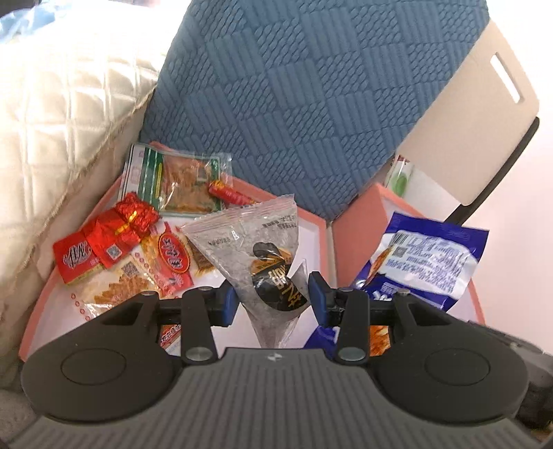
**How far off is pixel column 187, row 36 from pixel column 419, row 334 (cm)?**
36.1cm

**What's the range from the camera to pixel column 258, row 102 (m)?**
0.329m

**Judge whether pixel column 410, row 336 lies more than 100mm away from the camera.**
No

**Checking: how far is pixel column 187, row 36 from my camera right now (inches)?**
9.9in

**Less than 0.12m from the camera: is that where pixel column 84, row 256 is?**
No

